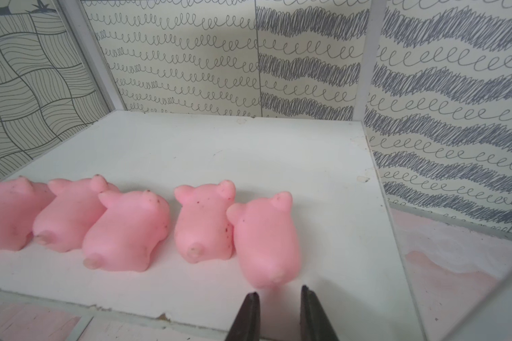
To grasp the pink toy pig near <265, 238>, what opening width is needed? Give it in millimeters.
29 mm
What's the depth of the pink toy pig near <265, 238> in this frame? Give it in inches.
4.0 in
